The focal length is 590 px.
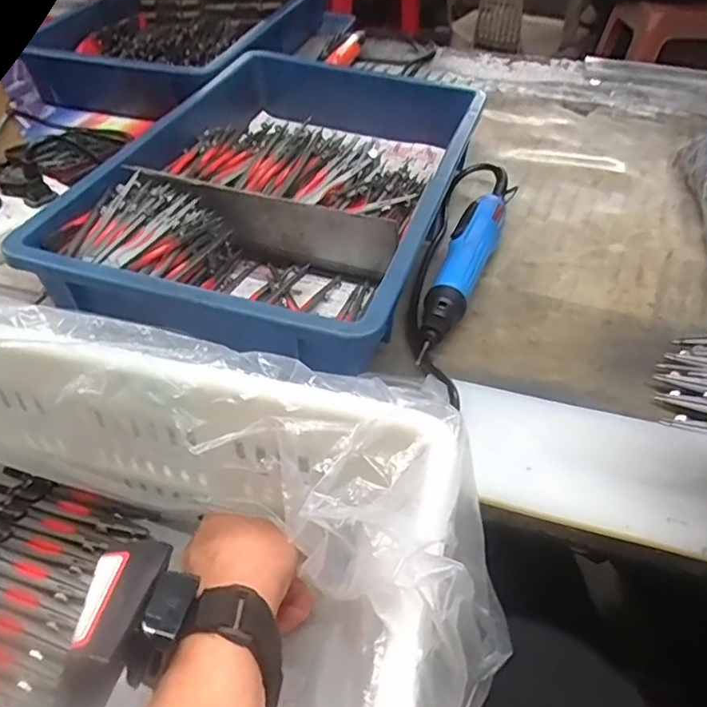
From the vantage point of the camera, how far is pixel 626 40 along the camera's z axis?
7.917 feet

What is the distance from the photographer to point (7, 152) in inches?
25.67

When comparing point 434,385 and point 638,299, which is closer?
point 434,385

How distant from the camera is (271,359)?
0.33 meters

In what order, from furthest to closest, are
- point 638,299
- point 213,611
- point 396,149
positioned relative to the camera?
point 396,149 > point 638,299 > point 213,611

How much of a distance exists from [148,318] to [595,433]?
32.5 centimetres

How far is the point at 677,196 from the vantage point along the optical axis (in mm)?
662

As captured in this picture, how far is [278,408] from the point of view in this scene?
0.31 metres

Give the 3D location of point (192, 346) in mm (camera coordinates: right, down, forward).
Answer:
(-89, -4, 328)

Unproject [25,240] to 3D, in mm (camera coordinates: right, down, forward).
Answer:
(-242, -83, 437)

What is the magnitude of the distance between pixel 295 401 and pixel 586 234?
0.41 m

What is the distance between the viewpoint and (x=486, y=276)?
21.80 inches

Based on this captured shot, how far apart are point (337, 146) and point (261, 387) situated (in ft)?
1.04

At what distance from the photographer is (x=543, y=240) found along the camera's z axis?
1.911ft

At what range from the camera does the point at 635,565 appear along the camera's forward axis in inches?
14.82

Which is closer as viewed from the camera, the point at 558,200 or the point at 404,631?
the point at 404,631

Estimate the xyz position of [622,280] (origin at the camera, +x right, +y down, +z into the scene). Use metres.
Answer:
(0.248, -0.068, 0.547)

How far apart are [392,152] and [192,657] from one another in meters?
0.61

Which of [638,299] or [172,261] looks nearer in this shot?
[172,261]

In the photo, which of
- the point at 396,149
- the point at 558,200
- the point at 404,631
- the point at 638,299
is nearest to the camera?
the point at 404,631

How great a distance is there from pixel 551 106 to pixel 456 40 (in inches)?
56.70

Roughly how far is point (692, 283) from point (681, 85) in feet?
1.61

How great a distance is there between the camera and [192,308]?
40.5cm
